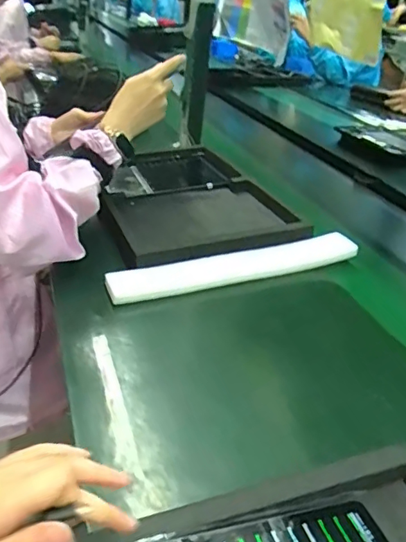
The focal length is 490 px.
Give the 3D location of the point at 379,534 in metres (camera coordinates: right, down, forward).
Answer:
(0.133, 0.200, 0.386)

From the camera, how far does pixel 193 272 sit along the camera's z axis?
695 mm

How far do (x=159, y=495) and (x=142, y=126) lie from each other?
1.701 feet

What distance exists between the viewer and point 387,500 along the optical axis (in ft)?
1.357

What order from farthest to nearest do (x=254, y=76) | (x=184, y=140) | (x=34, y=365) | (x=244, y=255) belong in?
(x=254, y=76) → (x=184, y=140) → (x=34, y=365) → (x=244, y=255)

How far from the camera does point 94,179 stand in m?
0.651

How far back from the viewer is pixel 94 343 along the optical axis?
1.878 feet

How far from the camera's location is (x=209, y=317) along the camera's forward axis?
65.8 centimetres

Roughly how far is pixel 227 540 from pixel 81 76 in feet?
3.677

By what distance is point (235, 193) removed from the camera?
0.905m

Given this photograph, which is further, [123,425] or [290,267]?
[290,267]

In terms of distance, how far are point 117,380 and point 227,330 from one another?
18.3cm

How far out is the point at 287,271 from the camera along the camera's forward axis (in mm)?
730

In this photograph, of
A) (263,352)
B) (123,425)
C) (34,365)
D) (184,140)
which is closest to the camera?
(123,425)

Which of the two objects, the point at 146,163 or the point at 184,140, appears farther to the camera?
the point at 184,140

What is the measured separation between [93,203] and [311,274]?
1.089 ft

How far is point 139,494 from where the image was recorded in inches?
16.43

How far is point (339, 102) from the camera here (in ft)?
7.059

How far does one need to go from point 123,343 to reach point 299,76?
1862mm

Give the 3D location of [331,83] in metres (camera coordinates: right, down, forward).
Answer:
(0.557, -0.821, 2.191)

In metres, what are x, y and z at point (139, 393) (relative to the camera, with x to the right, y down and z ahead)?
(-0.068, 0.129, 0.511)

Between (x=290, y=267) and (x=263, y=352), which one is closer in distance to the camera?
(x=263, y=352)

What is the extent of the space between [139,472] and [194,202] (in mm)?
557
